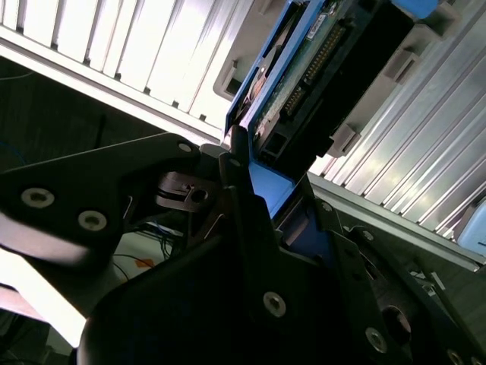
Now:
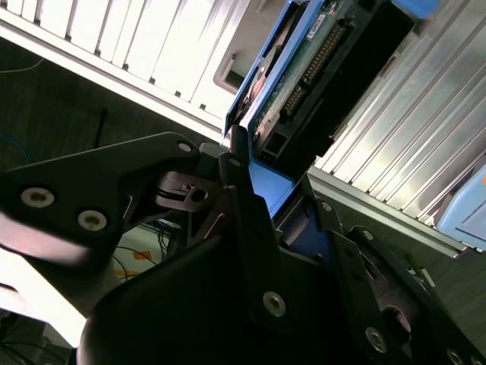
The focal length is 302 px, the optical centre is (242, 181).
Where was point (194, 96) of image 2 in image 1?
[192, 106]
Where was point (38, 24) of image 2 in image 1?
[21, 32]
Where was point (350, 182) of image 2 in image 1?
[363, 195]
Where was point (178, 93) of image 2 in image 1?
[175, 104]
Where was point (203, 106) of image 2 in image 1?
[203, 117]
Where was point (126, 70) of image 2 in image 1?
[118, 80]
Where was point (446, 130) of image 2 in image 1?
[467, 137]
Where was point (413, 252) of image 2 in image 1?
[422, 255]
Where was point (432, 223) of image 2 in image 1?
[451, 236]
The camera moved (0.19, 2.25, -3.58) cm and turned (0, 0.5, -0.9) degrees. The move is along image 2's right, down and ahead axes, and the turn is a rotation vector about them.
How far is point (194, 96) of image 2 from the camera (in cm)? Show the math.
Same point in image 1: (192, 106)
Lens distortion: small
Corrected for the turn = (192, 106) rotated by (0, -0.5, 0.9) degrees = (190, 105)
Disparity in y = 105 - 96 = 9 px, too small to triangulate
Depth ≈ 44.2 cm
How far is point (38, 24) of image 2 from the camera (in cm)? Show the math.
Same point in image 1: (21, 32)
Lens distortion: small
Corrected for the turn = (21, 32) rotated by (0, -0.5, 0.9) degrees = (19, 28)
Disparity in x = 19 - 38 = -19 px
Pixels from centre = 19 - 242 = -223 px
Depth = (focal length × move right - pixels from centre × move ahead) / disparity = (302 × 0.19 - (-223) × (-3.58)) / (-19) = (57.38 - 798.34) / (-19) = -740.96 / (-19) = 39.0 cm
